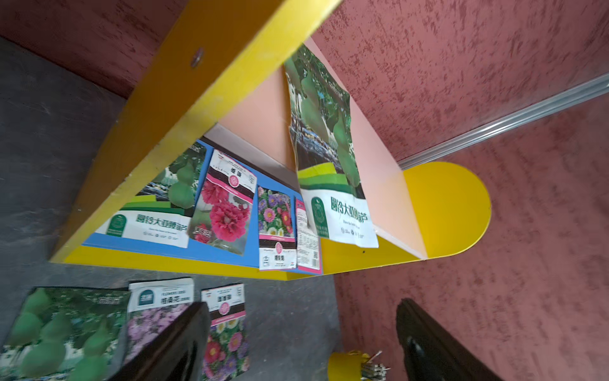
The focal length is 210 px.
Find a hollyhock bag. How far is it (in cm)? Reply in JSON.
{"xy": [219, 226], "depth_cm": 37.3}
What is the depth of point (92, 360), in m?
0.309
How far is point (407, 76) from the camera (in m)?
0.496
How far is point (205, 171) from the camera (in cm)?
39.0
